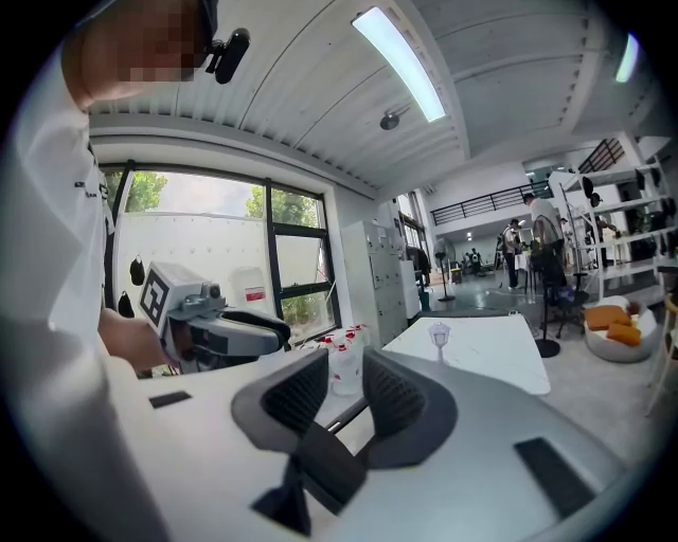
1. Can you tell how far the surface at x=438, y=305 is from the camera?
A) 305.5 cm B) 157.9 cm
A
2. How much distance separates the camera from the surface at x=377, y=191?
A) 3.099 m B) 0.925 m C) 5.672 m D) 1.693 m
A
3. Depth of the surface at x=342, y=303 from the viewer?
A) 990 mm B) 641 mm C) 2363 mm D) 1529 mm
C
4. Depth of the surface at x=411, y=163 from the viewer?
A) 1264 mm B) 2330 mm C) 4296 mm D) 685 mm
B
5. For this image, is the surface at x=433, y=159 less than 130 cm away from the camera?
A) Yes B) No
B
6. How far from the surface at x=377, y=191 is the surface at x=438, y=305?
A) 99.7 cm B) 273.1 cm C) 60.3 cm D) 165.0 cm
B
